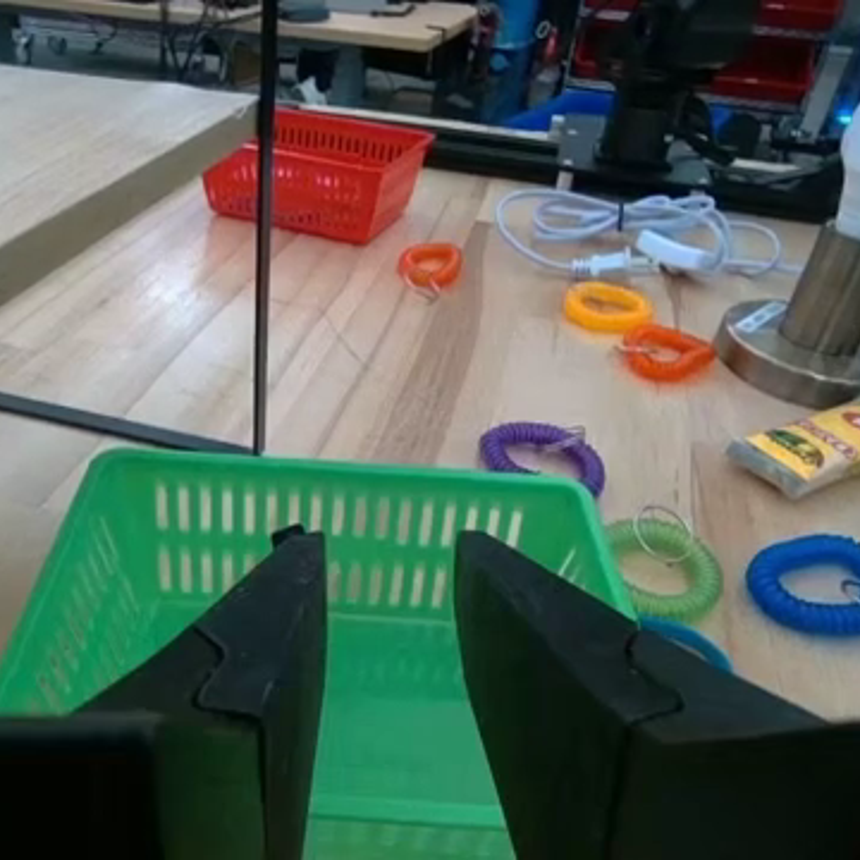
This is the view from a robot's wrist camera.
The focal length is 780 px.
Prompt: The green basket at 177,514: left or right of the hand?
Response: left

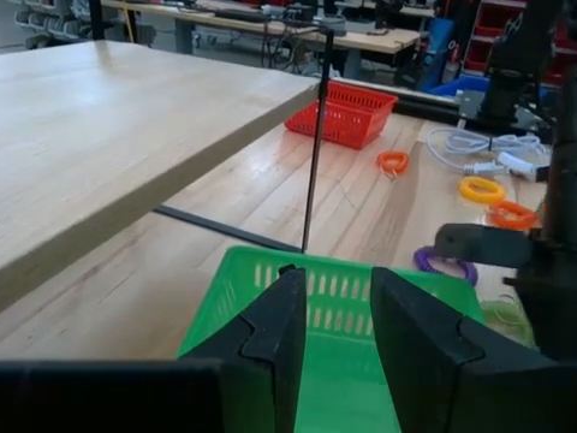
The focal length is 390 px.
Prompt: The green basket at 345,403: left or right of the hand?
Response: right

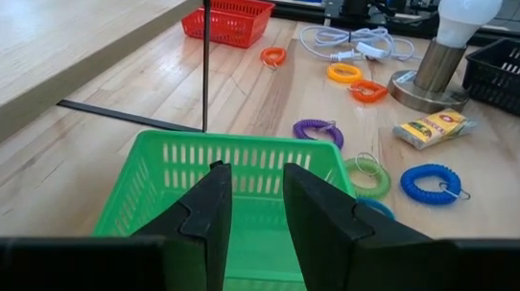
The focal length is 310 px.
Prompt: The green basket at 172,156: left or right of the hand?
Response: left

